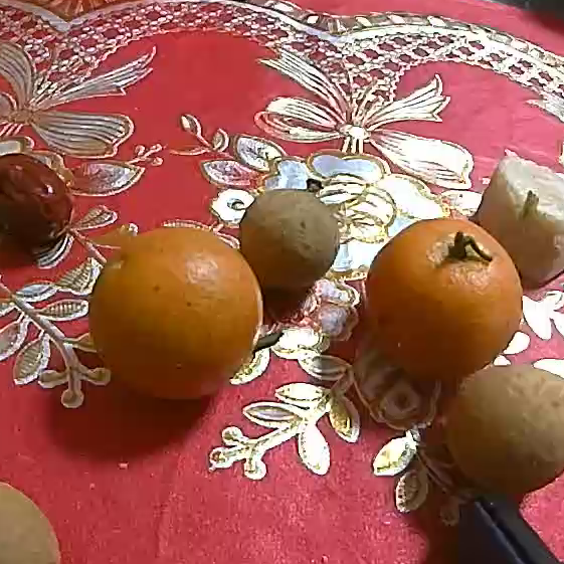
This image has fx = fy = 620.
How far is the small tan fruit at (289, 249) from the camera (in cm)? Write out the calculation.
Actual size ≈ 2.3 cm
Edges: (289, 189), (289, 290)
Size in pixels = 290 - 189 = 101 px
Depth = focal length × actual size / size in pixels = 620 × 2.3 / 101 = 14.1 cm
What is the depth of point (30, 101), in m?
0.197
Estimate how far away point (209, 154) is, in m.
0.178
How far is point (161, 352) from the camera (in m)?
0.112
